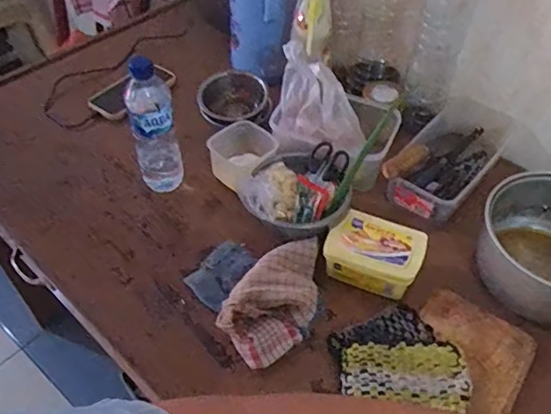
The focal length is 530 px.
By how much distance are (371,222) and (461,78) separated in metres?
0.346

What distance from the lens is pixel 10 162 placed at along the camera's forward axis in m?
1.079

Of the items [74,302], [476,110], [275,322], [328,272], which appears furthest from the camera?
[476,110]

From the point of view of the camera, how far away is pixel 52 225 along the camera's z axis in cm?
89.2

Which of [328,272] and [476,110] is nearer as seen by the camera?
[328,272]

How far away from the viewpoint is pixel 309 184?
0.802m

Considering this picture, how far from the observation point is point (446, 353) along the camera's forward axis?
651 millimetres

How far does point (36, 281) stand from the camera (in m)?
0.852

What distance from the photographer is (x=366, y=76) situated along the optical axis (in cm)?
103.4

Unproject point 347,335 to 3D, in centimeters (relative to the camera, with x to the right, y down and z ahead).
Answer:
(9.6, 17.0, 69.3)

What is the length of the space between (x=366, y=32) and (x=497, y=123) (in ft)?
0.937

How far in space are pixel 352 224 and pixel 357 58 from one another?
1.309 feet

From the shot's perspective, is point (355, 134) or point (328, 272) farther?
point (355, 134)

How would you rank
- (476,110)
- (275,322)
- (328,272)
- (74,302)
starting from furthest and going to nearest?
(476,110) → (74,302) → (328,272) → (275,322)

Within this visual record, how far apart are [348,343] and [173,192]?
395mm

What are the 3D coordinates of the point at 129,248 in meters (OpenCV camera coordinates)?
(-0.225, 0.064, 0.819)

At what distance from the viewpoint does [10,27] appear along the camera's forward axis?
192.5cm

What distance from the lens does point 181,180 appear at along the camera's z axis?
881mm

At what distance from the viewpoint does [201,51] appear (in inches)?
49.39

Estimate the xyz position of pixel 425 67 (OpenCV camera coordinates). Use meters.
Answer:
(0.263, -0.244, 0.927)

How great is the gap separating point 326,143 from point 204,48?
56.3 centimetres

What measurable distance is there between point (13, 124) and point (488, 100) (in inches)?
33.54
